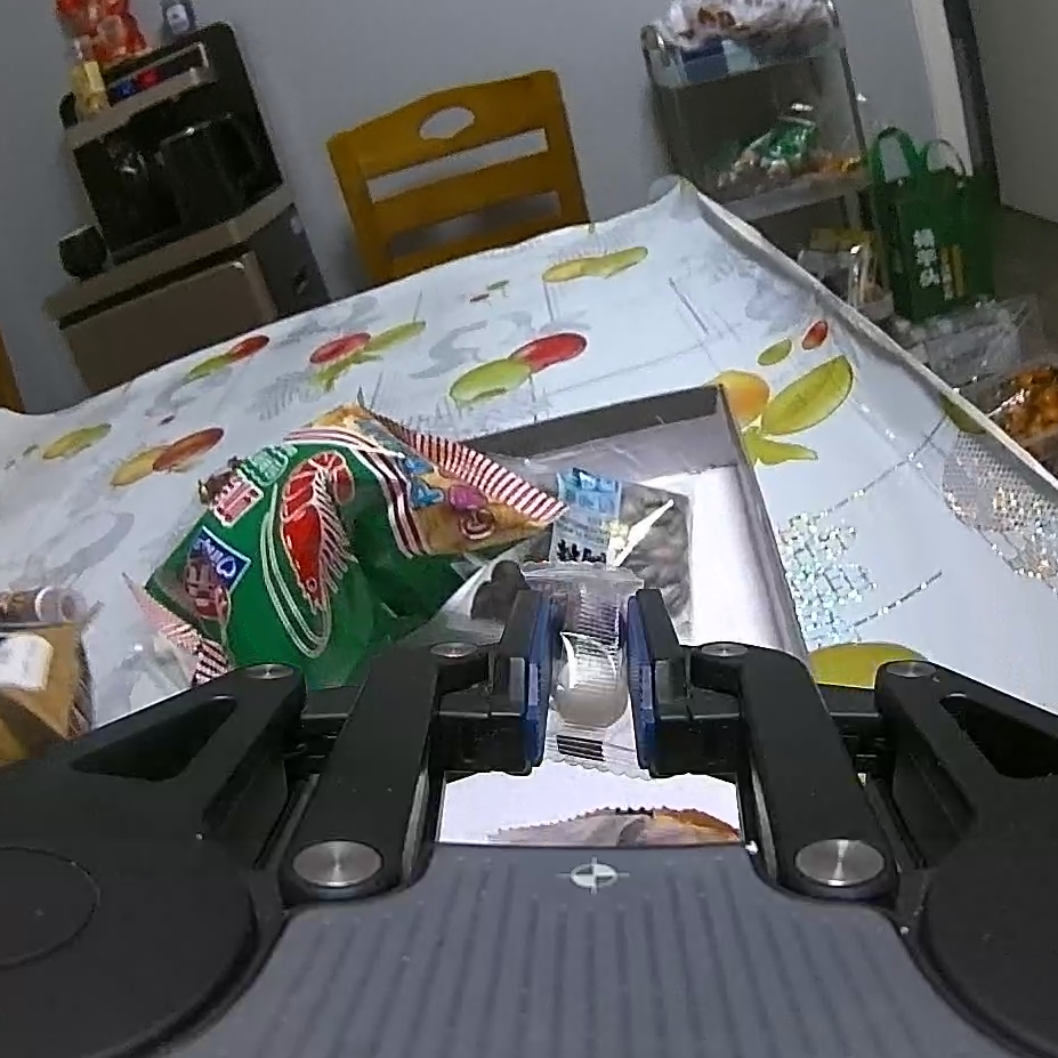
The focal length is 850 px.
The green bag located at (x=311, y=551) is roughly 7.8 centimetres across.
Relative to the camera, the green bag located at (x=311, y=551) sits at a depth of 23.4 centimetres.
